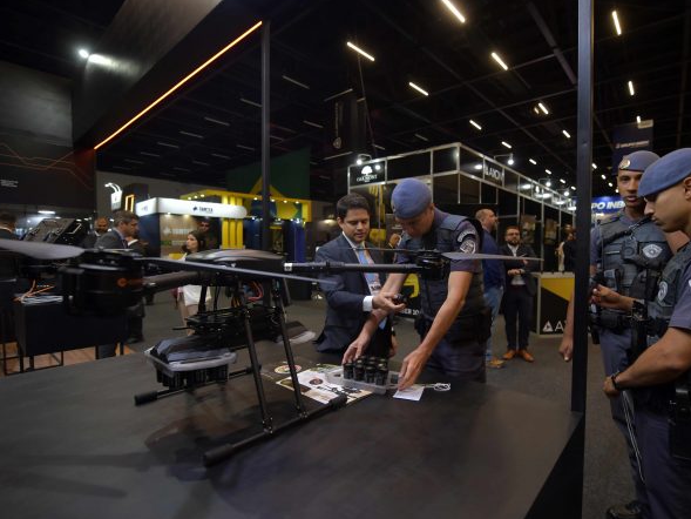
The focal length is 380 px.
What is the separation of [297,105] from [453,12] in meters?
5.17

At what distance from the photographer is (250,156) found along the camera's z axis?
1563 cm

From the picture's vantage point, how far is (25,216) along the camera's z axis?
7.14m

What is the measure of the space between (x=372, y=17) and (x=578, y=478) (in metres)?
6.83

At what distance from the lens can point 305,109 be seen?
10.4 m

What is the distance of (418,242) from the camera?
1.69 meters

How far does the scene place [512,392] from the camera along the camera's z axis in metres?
1.17

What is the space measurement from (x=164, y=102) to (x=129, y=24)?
0.90 metres

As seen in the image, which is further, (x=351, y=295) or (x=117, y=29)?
(x=117, y=29)

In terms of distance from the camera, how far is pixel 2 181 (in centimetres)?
676

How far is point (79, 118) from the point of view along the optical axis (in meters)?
6.98

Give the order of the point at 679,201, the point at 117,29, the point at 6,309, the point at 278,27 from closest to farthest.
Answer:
the point at 679,201 < the point at 278,27 < the point at 6,309 < the point at 117,29

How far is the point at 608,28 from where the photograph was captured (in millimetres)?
6133

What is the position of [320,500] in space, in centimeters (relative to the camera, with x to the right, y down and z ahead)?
(-4, 44, 69)

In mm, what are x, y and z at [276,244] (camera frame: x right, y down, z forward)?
(-1818, -380, 10353)

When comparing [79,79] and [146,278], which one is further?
[79,79]

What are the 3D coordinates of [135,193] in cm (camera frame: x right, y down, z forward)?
(-602, -190, 1147)

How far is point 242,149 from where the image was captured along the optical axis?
1463 cm

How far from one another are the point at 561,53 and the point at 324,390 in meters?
8.06

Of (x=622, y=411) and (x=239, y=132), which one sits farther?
(x=239, y=132)

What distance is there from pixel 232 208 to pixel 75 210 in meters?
3.47

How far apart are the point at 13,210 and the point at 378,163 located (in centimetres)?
694

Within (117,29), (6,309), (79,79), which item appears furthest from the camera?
(79,79)
